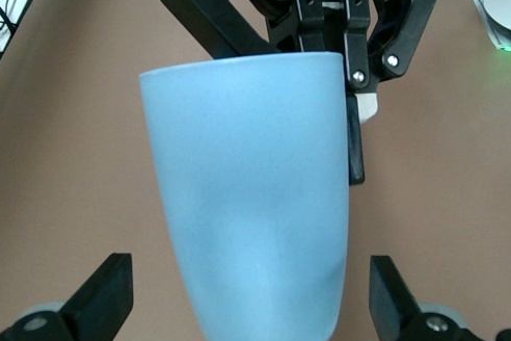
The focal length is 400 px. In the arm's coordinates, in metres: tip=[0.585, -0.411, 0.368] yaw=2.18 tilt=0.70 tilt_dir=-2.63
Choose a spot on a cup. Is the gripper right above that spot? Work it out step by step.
Cup: at (249, 201)
Where the gripper would land: (253, 262)
Offset right in the picture ≈ -0.001 m
Offset up in the picture ≈ 0.008 m
Picture right, in the arm's axes = (cos(yaw), sin(yaw)) = (cos(2.18), sin(2.18)) = (-0.572, 0.820)
Picture up, in the arm's axes = (-sin(yaw), cos(yaw)) = (-0.820, -0.572)
Move = offset right × picture right + offset up × picture up = -0.001 × (-0.572, 0.820) + 0.008 × (-0.820, -0.572) = (-0.006, -0.005) m
Target = tip + move = (0.585, -0.411) + (-0.006, -0.005) = (0.579, -0.416) m
Length of the move = √((-0.006)² + (-0.005)²) = 0.008 m
Lined up (within 0.02 m)? 0.008 < 0.02, so yes
